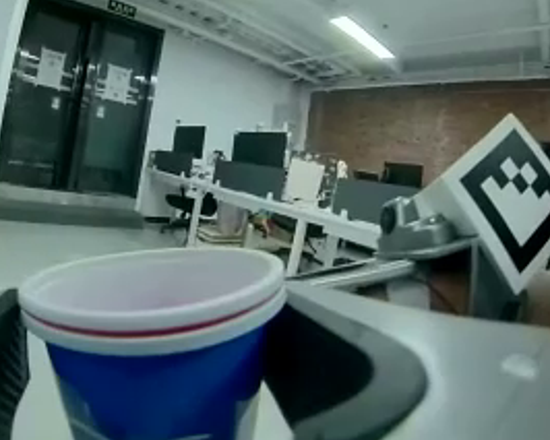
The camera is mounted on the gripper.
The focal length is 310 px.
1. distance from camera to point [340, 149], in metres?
Roughly 5.607 m.
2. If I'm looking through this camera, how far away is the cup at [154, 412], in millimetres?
The depth is 86 mm.
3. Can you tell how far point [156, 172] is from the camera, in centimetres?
362.0 cm.
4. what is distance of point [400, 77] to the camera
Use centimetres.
Looks like 489.7 cm.
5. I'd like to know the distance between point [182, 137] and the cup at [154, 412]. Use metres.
About 3.741 m, straight-line.
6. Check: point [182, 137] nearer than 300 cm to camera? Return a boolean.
false
